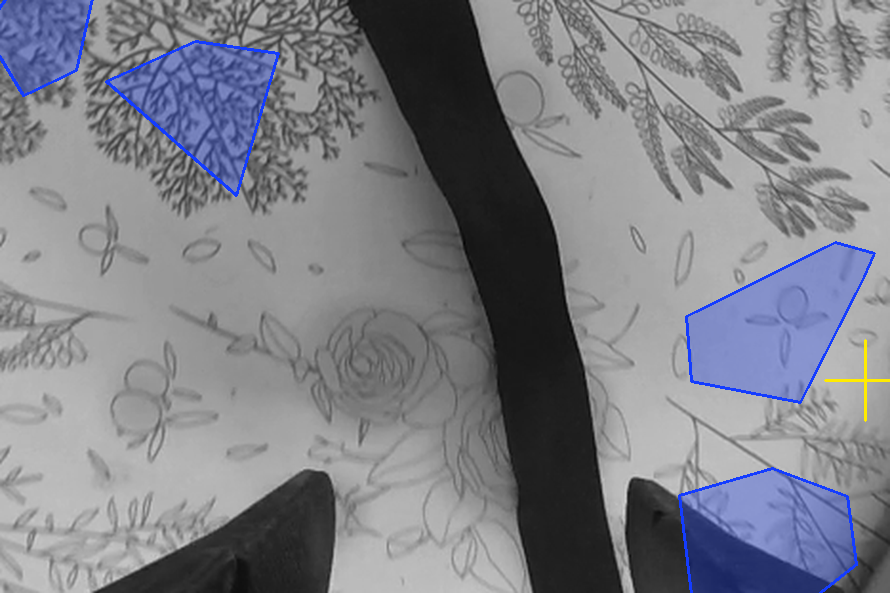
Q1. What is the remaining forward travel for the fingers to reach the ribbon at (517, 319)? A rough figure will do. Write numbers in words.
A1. Four centimetres

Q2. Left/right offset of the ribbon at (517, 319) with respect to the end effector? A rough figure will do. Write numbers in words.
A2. Right one centimetre

